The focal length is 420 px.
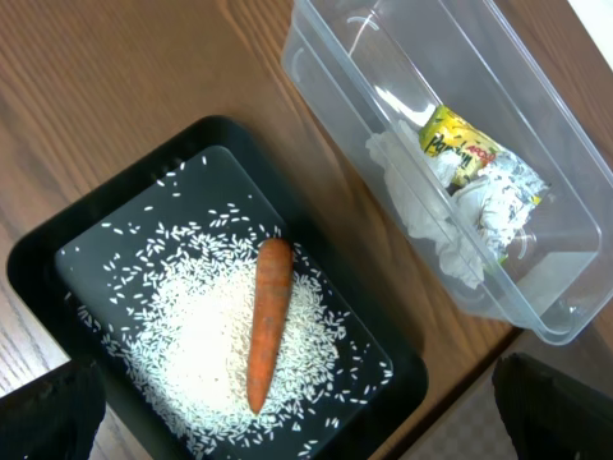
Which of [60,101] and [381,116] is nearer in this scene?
[381,116]

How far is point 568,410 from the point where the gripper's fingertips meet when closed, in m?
0.054

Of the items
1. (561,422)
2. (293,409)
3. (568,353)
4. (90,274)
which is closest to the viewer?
(561,422)

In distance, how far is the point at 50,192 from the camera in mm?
303

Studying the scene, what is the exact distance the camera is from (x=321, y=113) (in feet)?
1.157

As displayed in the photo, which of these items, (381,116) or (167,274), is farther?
(167,274)

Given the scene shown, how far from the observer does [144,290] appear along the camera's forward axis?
310 mm

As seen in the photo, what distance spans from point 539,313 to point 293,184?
0.217m

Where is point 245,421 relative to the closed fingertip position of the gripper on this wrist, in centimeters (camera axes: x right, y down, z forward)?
(-4.4, 11.3, 22.2)

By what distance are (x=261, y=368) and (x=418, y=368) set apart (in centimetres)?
13.3

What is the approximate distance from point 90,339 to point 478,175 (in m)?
0.335

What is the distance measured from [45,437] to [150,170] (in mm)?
259

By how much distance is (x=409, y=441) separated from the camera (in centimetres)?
35.1

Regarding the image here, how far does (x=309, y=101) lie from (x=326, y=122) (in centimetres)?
2.3

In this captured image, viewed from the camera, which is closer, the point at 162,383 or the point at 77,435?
the point at 77,435

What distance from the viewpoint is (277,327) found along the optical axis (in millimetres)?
314

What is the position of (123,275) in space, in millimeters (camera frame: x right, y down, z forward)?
(-138, 34, 307)

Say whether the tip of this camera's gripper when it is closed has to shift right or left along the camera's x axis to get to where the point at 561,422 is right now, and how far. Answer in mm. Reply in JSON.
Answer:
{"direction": "right", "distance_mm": 48}

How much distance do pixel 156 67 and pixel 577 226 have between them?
0.380 metres

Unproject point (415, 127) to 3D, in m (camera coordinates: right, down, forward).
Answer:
(0.100, -0.095, 0.385)

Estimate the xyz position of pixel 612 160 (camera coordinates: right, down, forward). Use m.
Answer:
(0.329, -0.075, 0.450)

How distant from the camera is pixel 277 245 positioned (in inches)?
12.46

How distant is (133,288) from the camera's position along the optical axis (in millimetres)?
308

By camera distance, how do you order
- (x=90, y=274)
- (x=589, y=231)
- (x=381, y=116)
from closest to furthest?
(x=381, y=116)
(x=90, y=274)
(x=589, y=231)

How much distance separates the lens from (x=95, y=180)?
1.021 feet

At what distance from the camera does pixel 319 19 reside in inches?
10.52

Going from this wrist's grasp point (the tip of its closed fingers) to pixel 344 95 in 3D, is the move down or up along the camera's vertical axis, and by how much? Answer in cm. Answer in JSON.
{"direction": "up", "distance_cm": 13.1}
